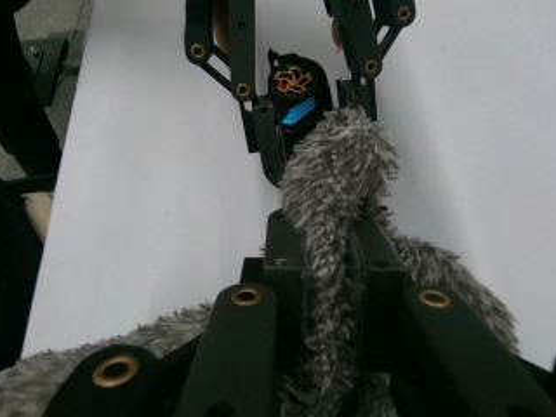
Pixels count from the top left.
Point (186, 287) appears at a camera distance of 0.191 metres.
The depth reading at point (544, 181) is 0.210 metres.
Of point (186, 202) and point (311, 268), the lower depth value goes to point (311, 268).
